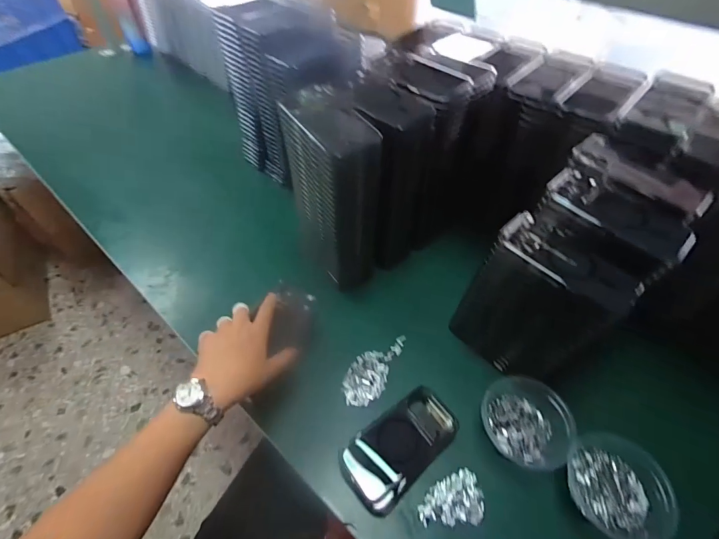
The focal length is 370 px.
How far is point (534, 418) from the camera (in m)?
0.457
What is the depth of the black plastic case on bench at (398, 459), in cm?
48.3
